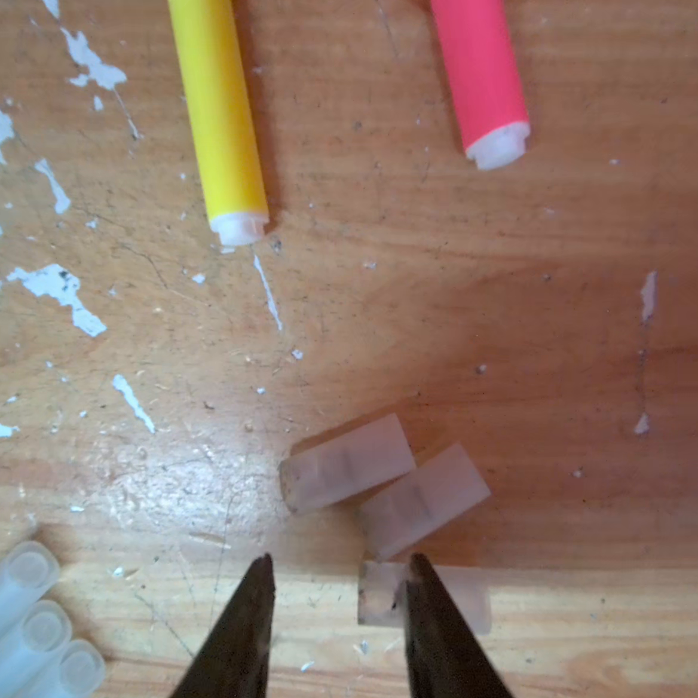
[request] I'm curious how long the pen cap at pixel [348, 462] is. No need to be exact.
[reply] The estimated length of the pen cap at pixel [348, 462] is 4 centimeters.
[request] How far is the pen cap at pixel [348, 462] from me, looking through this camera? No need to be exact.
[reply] The pen cap at pixel [348, 462] lies at roughly 11 centimeters from the camera.
